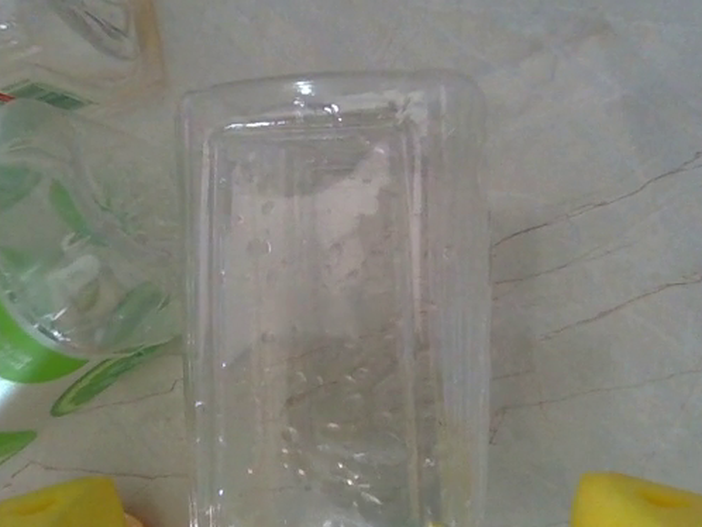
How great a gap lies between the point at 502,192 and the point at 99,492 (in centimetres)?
11.1

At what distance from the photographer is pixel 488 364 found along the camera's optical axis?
14.2 cm

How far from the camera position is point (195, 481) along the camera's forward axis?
161 millimetres

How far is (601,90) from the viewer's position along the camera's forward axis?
13.6cm

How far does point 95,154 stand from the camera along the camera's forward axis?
0.442 ft

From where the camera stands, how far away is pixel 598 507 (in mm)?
83

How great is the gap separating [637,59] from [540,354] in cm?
7.4

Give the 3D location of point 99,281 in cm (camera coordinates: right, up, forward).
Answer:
(-5.3, -0.4, 11.5)

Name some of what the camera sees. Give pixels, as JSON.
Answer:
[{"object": "clear ribbed bottle", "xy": [336, 350]}]

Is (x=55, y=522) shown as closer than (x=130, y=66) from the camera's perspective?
Yes

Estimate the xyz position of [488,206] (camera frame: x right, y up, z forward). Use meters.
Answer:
(0.035, 0.014, 0.142)

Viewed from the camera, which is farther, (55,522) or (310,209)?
(310,209)

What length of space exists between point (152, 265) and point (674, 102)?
130 millimetres

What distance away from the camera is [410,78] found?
14.4cm

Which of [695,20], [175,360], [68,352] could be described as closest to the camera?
[68,352]

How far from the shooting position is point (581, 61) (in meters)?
0.137

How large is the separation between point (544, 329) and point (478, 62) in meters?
0.069

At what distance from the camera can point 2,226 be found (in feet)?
0.353
